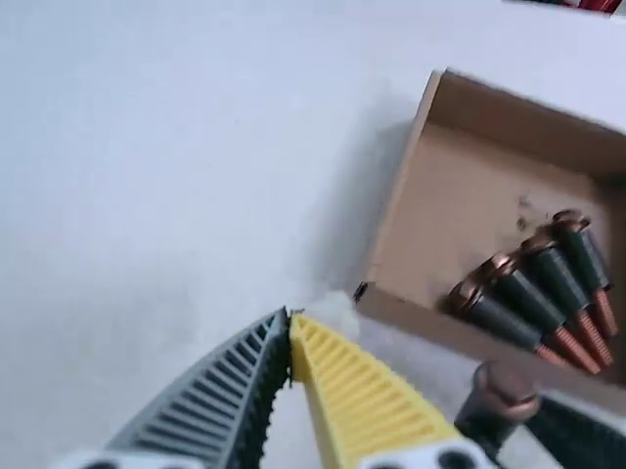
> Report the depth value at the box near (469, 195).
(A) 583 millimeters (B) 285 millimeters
B
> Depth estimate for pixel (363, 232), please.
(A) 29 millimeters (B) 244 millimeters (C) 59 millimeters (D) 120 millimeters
B
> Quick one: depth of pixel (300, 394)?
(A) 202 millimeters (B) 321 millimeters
A
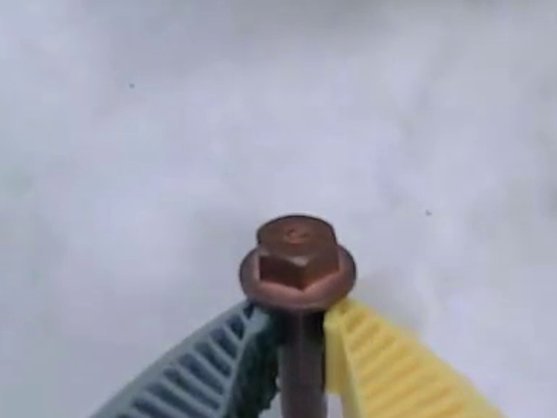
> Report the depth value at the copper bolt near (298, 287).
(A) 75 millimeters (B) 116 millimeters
B
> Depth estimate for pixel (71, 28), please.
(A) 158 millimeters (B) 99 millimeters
A
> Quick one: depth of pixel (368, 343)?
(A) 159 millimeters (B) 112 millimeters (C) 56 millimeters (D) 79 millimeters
B
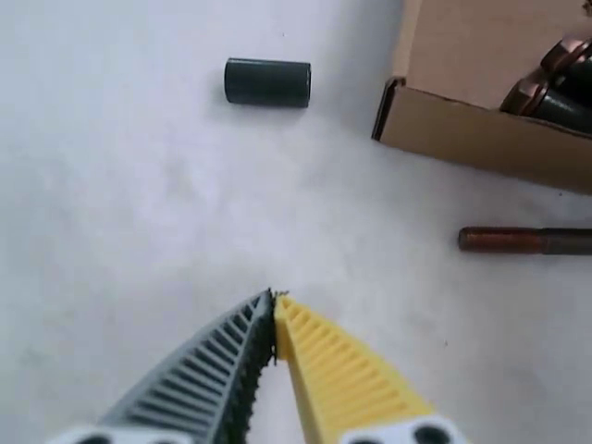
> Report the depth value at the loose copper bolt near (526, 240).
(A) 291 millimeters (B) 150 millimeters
B
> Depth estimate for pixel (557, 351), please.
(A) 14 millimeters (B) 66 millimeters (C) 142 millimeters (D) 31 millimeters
C
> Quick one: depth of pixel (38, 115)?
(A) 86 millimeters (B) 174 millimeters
B
